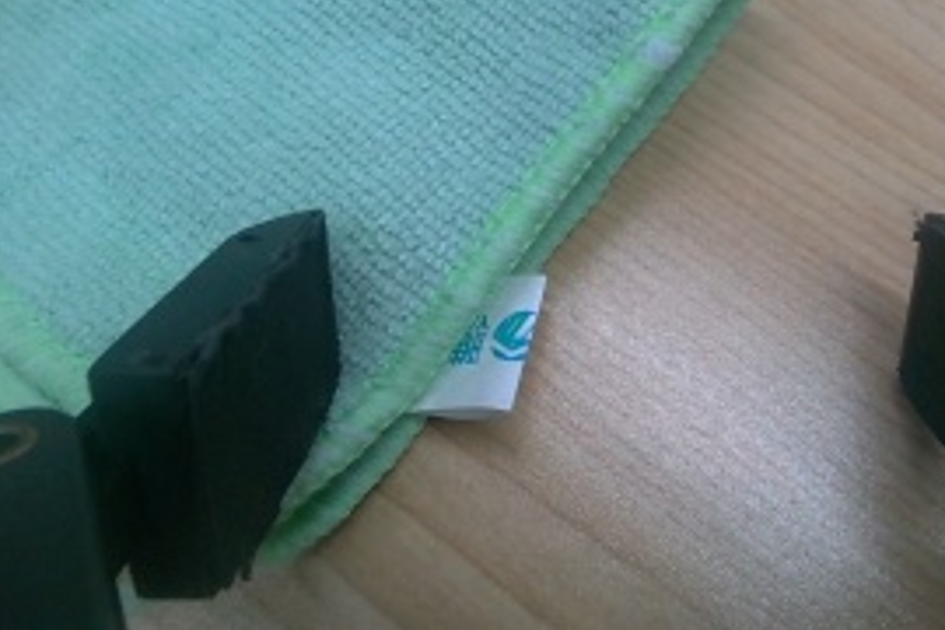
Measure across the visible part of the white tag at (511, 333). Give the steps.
True span ≈ 2.2 cm
Endpoints: (457, 418), (545, 282)
Span in the image = sqrt((545 - 457)^2 + (418 - 282)^2) = 162 px
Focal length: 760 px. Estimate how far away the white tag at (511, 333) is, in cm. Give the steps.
Distance from the camera = focal length * true span / span in the image = 760 * 2.2 / 162 = 10.3 cm
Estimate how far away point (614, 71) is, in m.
0.10
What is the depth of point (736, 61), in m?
0.13
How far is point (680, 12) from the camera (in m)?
0.10
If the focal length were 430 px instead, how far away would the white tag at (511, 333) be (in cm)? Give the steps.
Distance from the camera = focal length * true span / span in the image = 430 * 2.2 / 162 = 5.8 cm
